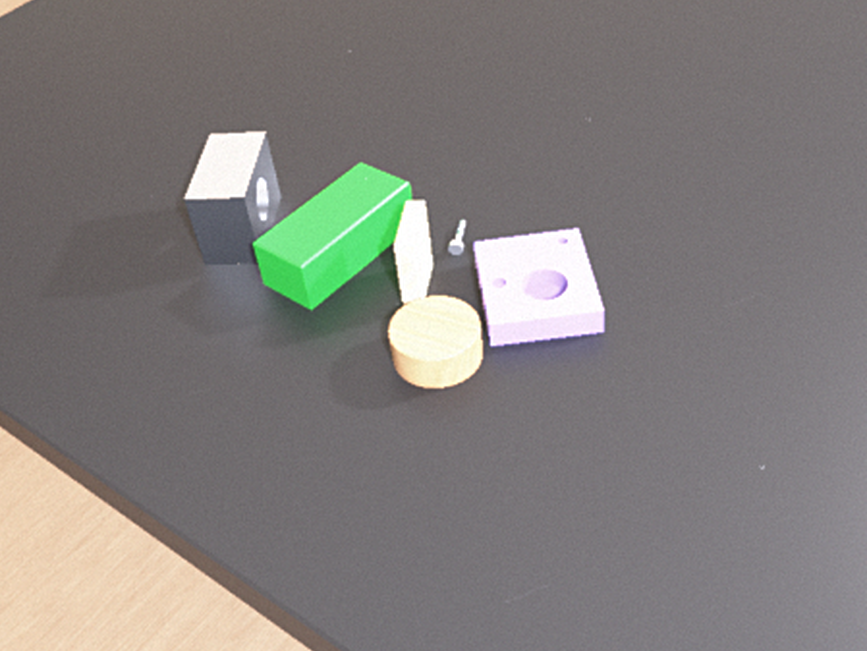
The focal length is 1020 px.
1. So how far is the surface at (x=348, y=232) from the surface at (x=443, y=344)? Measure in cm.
~10.9 centimeters
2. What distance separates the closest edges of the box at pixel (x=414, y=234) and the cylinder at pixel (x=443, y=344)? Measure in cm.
~1.5 centimeters
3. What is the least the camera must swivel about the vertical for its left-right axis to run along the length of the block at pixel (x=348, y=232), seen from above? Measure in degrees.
~51°
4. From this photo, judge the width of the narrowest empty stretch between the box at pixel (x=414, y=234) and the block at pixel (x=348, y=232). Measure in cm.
~2.6 centimeters
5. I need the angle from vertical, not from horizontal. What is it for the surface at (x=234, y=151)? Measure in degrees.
~90°
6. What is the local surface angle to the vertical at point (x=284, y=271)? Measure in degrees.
~1°
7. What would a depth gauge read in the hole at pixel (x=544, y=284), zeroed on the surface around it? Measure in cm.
~1.2 centimeters
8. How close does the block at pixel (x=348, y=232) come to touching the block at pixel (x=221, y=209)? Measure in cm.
~1.8 centimeters
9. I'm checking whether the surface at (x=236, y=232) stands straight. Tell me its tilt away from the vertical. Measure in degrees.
~0°
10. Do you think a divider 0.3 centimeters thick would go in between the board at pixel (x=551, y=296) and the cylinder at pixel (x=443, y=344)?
yes
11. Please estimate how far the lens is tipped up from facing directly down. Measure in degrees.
~46°
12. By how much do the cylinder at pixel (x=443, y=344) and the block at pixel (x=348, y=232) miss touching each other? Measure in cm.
~6.3 centimeters
